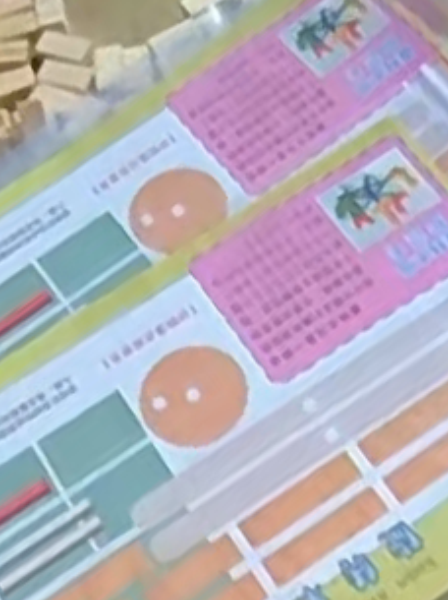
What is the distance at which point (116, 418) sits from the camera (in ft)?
1.199

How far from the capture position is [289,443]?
35.0 centimetres

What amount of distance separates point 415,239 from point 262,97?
0.265 feet

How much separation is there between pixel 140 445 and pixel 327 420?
59mm

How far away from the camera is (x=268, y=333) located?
1.213 feet

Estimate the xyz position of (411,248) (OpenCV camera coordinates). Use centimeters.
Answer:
(6.3, -1.7, 37.6)

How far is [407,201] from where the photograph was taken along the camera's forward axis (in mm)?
384

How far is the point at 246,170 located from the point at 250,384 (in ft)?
0.267

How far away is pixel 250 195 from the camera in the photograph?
39.4 cm

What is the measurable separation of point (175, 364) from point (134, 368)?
0.044 feet

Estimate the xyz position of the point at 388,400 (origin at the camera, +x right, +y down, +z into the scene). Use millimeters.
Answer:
(51, 31, 353)

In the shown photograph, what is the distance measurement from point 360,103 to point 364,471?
13.6 cm

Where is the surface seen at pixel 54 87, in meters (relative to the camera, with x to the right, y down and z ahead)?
(-0.064, -0.080, 0.428)

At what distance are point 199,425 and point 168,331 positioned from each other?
3.5cm

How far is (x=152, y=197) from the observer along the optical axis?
0.400 metres

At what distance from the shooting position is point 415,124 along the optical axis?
0.394 meters

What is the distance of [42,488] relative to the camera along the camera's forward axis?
1.178ft

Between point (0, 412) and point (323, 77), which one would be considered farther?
point (323, 77)

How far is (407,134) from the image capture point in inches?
15.49
